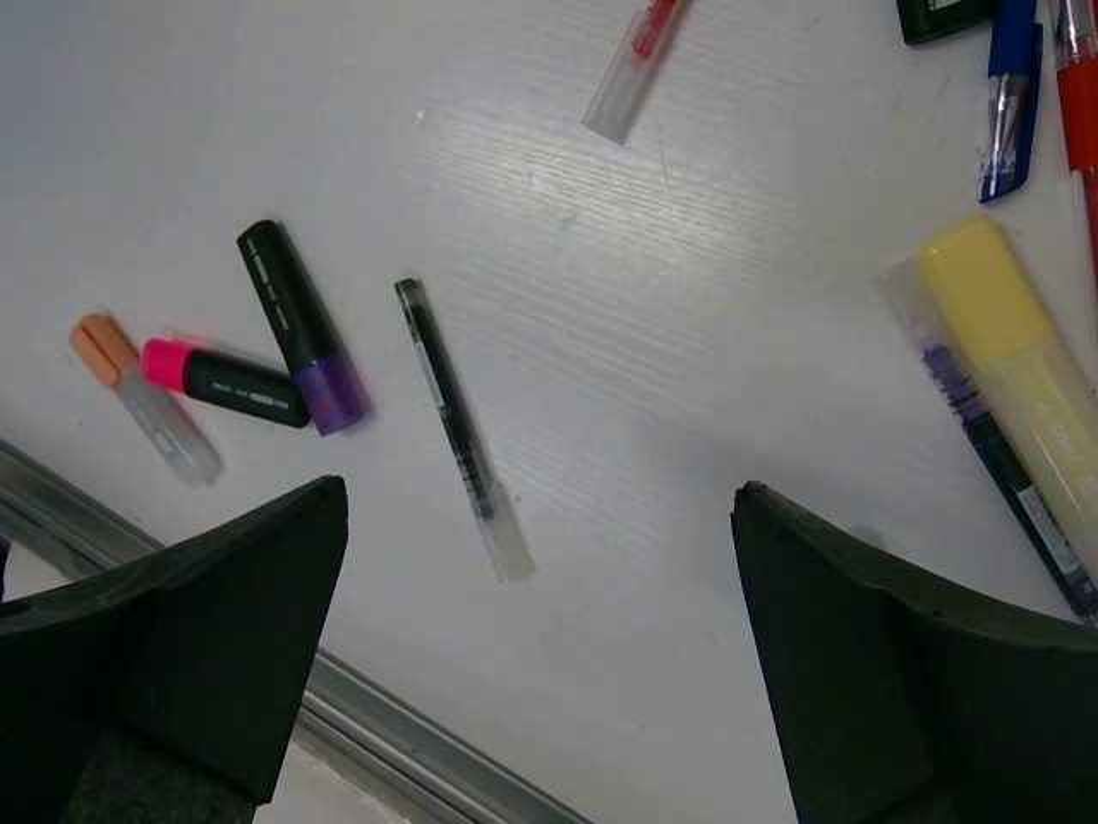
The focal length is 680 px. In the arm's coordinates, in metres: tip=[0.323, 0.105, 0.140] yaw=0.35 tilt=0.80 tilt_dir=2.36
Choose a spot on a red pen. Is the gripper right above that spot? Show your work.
Red pen: pixel (627, 81)
Spot straight below the gripper: (680, 408)
Error right in the image ≈ -0.022 m
Error up in the image ≈ 0.121 m
Image right, in the arm's axes = (cos(yaw), sin(yaw)) = (cos(0.35), sin(0.35)) = (0.939, 0.343)
Image up, in the arm's axes = (-sin(yaw), cos(yaw)) = (-0.343, 0.939)
Move = error right × image right + error up × image up = -0.022 × (0.939, 0.343) + 0.121 × (-0.343, 0.939) = (-0.062, 0.106) m
Target = tip + move = (0.323, 0.105) + (-0.062, 0.106) = (0.261, 0.211) m
Length of the move = √((-0.062)² + 0.106²) = 0.123 m
Lined up (within 0.02 m)? 0.123 ≥ 0.02, so no
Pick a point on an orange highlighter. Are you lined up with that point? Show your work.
Orange highlighter: pixel (100, 344)
Spot straight below the gripper: (680, 408)
Error right in the image ≈ -0.328 m
Error up in the image ≈ 0.017 m
Image right, in the arm's axes = (cos(yaw), sin(yaw)) = (cos(0.35), sin(0.35)) = (0.939, 0.343)
Image up, in the arm's axes = (-sin(yaw), cos(yaw)) = (-0.343, 0.939)
Move = error right × image right + error up × image up = -0.328 × (0.939, 0.343) + 0.017 × (-0.343, 0.939) = (-0.314, -0.097) m
Target = tip + move = (0.323, 0.105) + (-0.314, -0.097) = (0.009, 0.008) m
Length of the move = √((-0.314)² + (-0.097)²) = 0.329 m
Lined up (within 0.02 m)? 0.329 ≥ 0.02, so no
